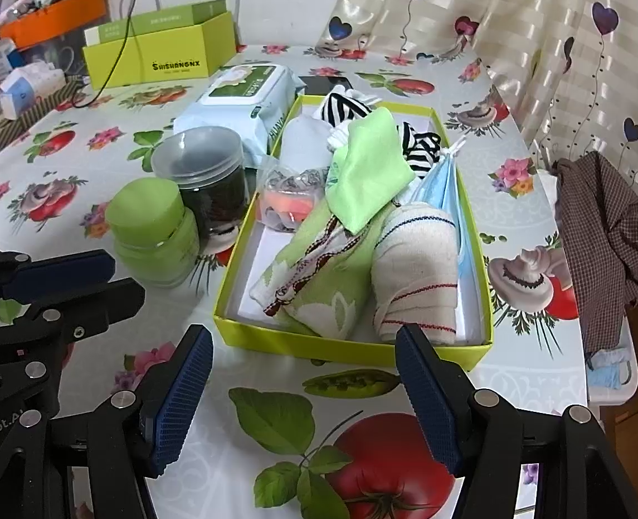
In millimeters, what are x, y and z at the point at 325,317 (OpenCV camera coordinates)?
(4, 30, 179)

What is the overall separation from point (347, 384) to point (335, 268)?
0.217 feet

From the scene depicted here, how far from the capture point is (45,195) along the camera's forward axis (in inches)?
11.53

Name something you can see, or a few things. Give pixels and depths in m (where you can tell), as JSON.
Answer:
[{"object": "checked cloth", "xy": [604, 230]}, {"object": "lime-green tray", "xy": [347, 352], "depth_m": 0.181}, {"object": "light green cloth", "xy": [367, 174], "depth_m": 0.196}, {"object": "green-lidded jar", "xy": [152, 224], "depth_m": 0.183}, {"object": "blue face mask", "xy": [448, 185], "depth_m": 0.227}, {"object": "green floral towel", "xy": [320, 286], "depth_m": 0.183}]

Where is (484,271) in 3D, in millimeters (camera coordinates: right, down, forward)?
(101, 8, 192)

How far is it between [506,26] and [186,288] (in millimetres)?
641

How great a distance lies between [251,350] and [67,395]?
12.9cm

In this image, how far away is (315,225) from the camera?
0.665ft

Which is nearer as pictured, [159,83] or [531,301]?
[531,301]

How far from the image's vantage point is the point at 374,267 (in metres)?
0.19

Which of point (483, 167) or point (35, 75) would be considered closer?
point (483, 167)

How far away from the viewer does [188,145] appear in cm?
24.1

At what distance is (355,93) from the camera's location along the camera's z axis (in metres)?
0.33

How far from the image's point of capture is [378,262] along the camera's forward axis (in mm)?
188

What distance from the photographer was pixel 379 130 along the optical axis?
204mm

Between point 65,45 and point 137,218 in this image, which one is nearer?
point 137,218

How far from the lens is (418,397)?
0.309 ft

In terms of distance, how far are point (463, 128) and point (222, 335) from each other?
364 millimetres
